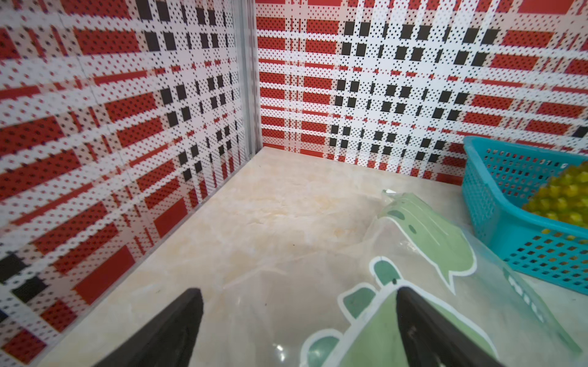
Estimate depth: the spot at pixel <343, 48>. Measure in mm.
440 millimetres
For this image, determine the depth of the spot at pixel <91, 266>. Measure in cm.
26.4 centimetres
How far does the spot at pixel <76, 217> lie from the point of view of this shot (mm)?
239 millimetres
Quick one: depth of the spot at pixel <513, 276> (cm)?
23.1 centimetres
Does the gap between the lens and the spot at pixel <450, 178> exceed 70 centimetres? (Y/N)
N
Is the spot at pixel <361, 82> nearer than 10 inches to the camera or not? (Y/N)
N
